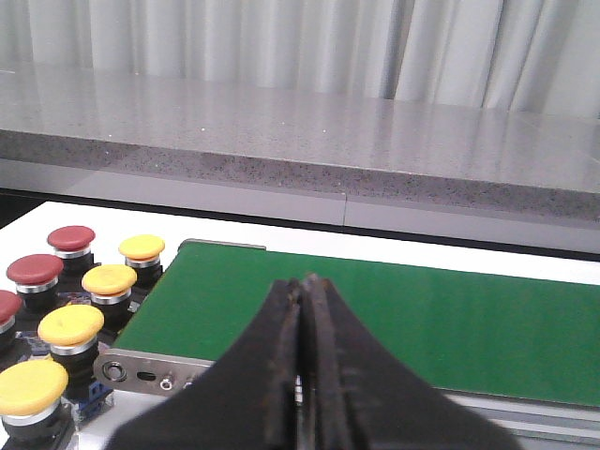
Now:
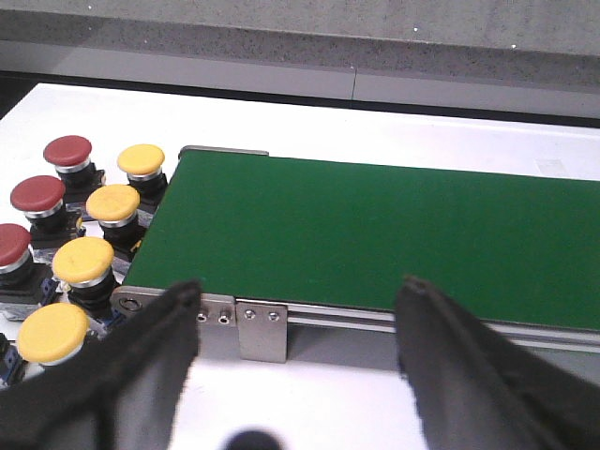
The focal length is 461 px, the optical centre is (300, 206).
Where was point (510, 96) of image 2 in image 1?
[490, 225]
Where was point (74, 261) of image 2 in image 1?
[63, 324]
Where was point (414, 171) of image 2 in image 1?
[407, 267]
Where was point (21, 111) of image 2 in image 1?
[25, 221]
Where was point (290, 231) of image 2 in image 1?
hidden
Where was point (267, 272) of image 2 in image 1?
hidden
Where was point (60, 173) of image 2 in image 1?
[59, 257]
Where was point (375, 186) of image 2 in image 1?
[370, 277]
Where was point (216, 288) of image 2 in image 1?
[207, 355]
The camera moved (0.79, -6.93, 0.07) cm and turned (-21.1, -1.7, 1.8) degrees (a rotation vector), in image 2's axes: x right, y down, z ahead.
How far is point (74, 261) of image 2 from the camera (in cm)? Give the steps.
Match in image 1: (63, 324)
Lens distortion: small
Corrected for the turn = (63, 324) rotated by (21.1, 1.7, -1.8) degrees = (87, 158)
Parallax in y = 158 − 261 = -103 px
Pixels from centre = 158 − 206 = -48 px
Depth = (focal length × move down − pixels from centre × move ahead) ÷ parallax = (461 × (-6.93) − (-48) × 0.07) ÷ (-103) = (-3194.73 − (-3.36)) ÷ (-103) = -3191.37 ÷ (-103) = 31.0 cm
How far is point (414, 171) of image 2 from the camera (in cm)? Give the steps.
Match in image 1: (407, 267)
Lens distortion: small
Corrected for the turn = (407, 267) rotated by (21.1, 1.7, -1.8) degrees = (423, 91)
Parallax in y = 91 − 171 = -80 px
Pixels from centre = 91 − 206 = -115 px
Depth = (focal length × move down − pixels from centre × move ahead) ÷ parallax = (461 × (-6.93) − (-115) × 0.07) ÷ (-80) = (-3194.73 − (-8.05)) ÷ (-80) = -3186.68 ÷ (-80) = 39.8 cm
